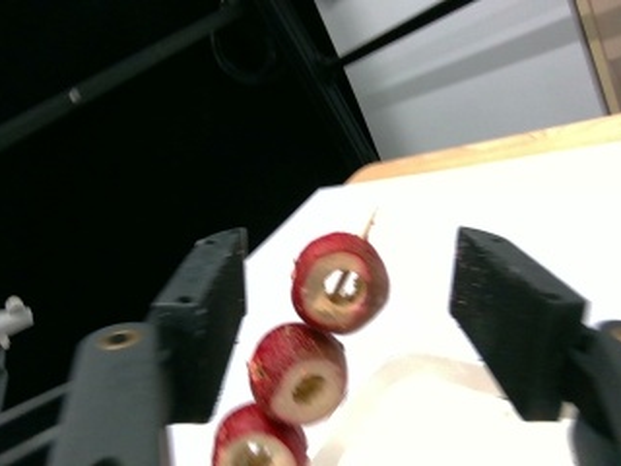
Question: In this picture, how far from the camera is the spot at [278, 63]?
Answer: 150.1 cm.

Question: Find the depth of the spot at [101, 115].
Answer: 115.7 cm.

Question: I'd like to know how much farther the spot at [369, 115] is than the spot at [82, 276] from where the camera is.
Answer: 71.0 cm.

